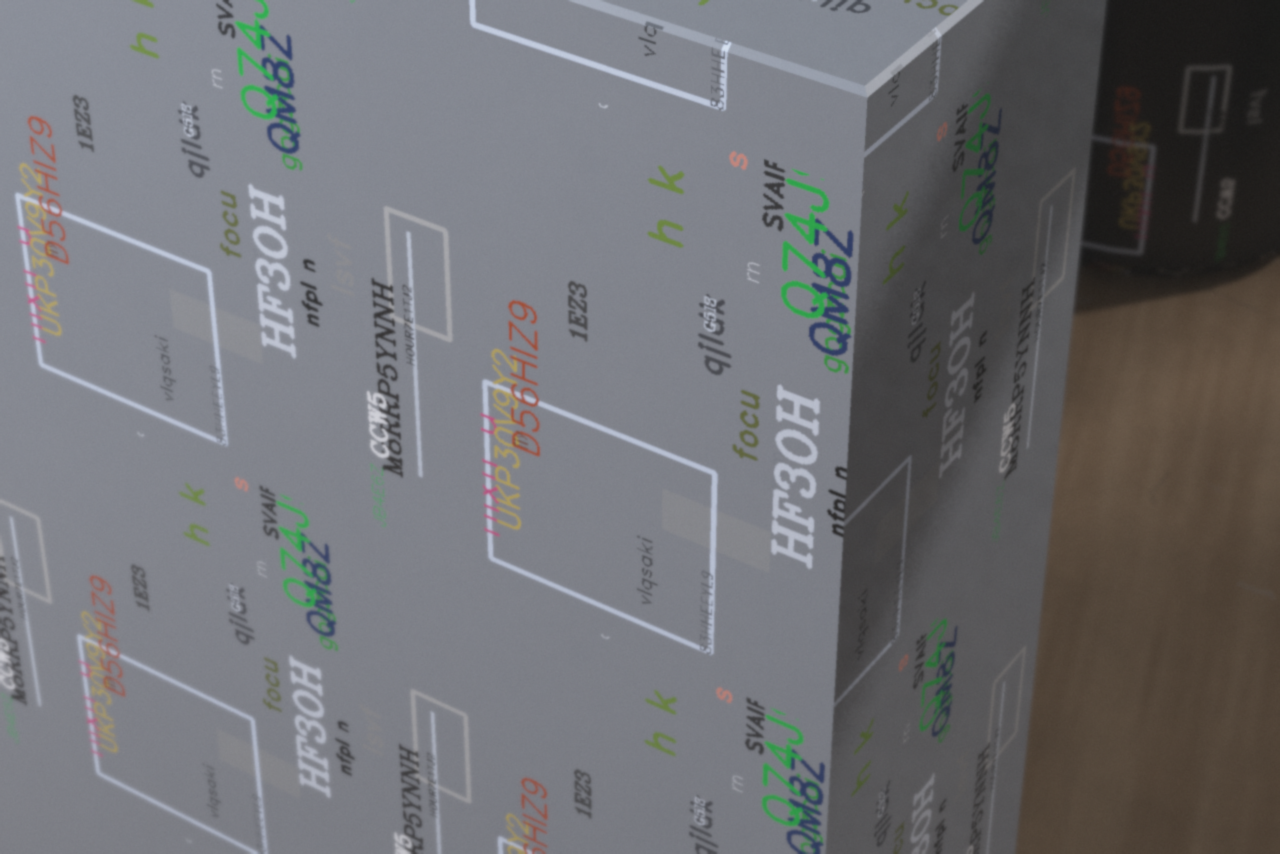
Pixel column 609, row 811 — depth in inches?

16.0 inches

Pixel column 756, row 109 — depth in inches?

13.0 inches

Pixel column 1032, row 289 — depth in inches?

15.0 inches

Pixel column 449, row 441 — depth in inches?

15.3 inches

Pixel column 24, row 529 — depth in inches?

17.9 inches

